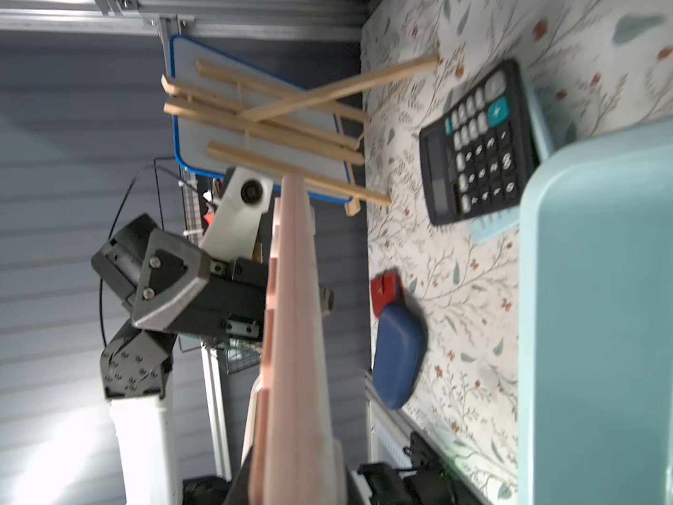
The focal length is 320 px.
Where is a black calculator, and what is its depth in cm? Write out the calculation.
Location: (476, 147)
Endpoints: (465, 92), (487, 213)
Span in pixels = √((487 - 465)² + (213 - 92)²) = 123 px
Actual span ≈ 12.0 cm
Depth = focal length · actual span / span in pixels = 320 · 12.0 / 123 = 31.2 cm
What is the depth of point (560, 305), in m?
0.180
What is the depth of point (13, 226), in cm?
57.8
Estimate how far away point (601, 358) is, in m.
0.193
